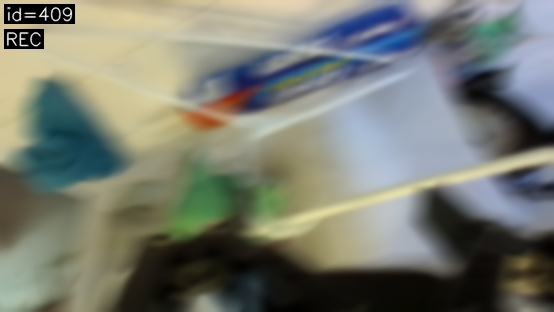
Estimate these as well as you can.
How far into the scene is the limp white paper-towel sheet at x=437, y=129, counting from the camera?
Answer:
423 mm
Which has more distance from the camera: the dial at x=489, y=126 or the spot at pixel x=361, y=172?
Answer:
the dial at x=489, y=126
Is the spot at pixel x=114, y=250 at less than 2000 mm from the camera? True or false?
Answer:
true
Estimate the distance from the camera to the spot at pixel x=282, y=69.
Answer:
428 mm
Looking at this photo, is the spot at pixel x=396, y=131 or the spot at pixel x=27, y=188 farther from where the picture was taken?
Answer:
the spot at pixel x=27, y=188
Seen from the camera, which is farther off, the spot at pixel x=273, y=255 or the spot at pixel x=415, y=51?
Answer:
the spot at pixel x=415, y=51
